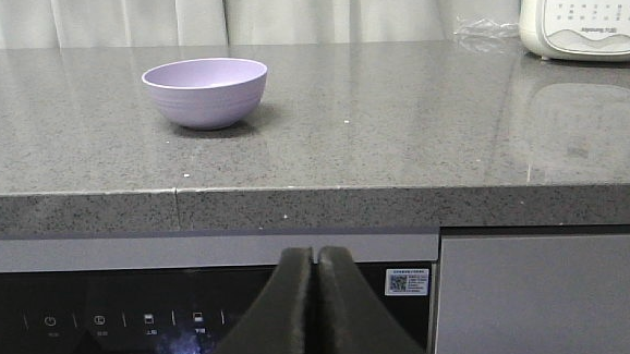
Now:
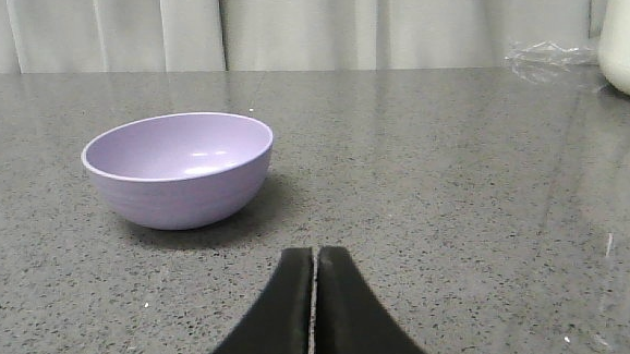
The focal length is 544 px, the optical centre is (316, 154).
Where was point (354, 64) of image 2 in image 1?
[332, 39]
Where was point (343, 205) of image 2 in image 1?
[316, 117]
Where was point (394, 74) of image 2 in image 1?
[363, 45]
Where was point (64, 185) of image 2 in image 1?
[120, 111]
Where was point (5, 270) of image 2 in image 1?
[97, 148]
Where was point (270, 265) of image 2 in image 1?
[267, 144]
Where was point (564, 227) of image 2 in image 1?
[459, 124]
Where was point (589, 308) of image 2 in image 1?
[458, 156]
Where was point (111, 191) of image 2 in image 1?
[164, 97]
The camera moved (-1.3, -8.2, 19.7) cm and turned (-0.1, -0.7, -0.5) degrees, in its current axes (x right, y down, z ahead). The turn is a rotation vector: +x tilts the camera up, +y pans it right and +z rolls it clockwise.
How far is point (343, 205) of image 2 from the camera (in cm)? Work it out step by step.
Match in image 1: (316, 117)
Lens distortion: small
Without the rotation = (316, 117) rotated by (0.1, 0.7, 0.5) degrees = (323, 116)
Shift in y = 116 - 205 = -89 px
Pixels from centre = 116 - 154 = -38 px
Depth = (focal length * move down - pixels from centre * move ahead) / shift = (544 * (-8.2) - (-38) * 19.7) / (-89) = (-4460.8 - (-748.6)) / (-89) = -3712.2 / (-89) = 41.7 cm
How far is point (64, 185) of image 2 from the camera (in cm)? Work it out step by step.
Match in image 1: (120, 111)
Lens distortion: small
Without the rotation = (120, 111) rotated by (0.1, 0.7, 0.5) degrees = (128, 109)
Shift in y = 109 - 185 = -76 px
Pixels from centre = 109 - 154 = -45 px
Depth = (focal length * move down - pixels from centre * move ahead) / shift = (544 * (-8.2) - (-45) * 19.7) / (-76) = (-4460.8 - (-886.5)) / (-76) = -3574.3 / (-76) = 47.0 cm
